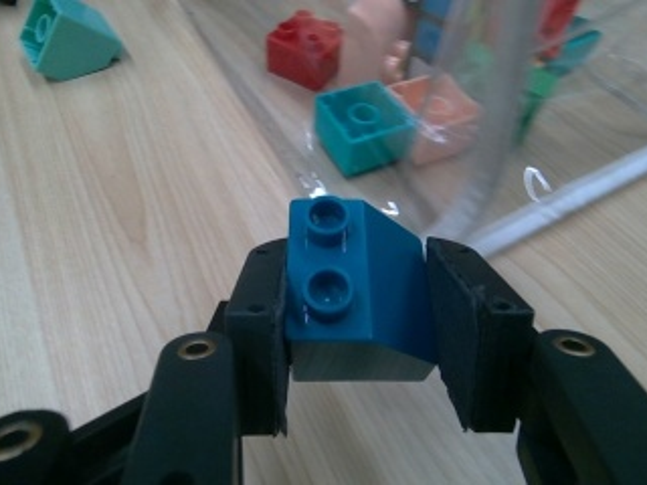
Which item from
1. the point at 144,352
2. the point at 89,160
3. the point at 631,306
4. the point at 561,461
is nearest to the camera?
the point at 561,461

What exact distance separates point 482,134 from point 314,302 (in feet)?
0.188

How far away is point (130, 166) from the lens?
189mm

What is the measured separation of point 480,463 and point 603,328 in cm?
7.1

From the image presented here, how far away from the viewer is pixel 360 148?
0.585 ft

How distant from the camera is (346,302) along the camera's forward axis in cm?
7.2

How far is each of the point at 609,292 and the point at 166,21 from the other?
264 millimetres

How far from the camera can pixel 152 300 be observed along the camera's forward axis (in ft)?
0.506

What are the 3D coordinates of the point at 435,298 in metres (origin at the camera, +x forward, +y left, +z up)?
(0.090, -0.023, -0.011)

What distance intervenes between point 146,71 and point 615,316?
0.786 feet

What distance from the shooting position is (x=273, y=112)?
21.4 cm

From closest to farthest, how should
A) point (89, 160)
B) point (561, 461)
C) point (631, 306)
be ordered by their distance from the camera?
point (561, 461) < point (631, 306) < point (89, 160)

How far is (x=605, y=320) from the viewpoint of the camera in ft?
0.530

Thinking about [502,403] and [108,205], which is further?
[108,205]

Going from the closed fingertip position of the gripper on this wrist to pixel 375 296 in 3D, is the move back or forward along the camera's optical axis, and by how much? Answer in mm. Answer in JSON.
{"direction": "back", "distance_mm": 36}

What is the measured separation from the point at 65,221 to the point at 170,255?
45 millimetres

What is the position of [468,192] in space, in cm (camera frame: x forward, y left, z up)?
(11.9, -3.9, 1.3)

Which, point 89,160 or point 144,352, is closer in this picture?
point 144,352

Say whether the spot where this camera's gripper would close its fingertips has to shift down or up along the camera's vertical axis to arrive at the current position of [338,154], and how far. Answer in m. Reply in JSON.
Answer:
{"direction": "up", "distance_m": 0.044}

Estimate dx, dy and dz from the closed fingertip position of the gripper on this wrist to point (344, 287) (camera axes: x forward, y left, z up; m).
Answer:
(-0.037, 0.005, -0.001)

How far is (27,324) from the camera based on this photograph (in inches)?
5.75

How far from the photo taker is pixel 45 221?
17.0 centimetres

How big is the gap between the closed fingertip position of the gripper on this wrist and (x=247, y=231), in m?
0.073

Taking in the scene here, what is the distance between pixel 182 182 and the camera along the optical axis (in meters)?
0.185

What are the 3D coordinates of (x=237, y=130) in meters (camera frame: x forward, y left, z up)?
(0.205, 0.040, 0.052)

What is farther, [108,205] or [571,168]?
[571,168]

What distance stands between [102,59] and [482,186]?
0.661ft
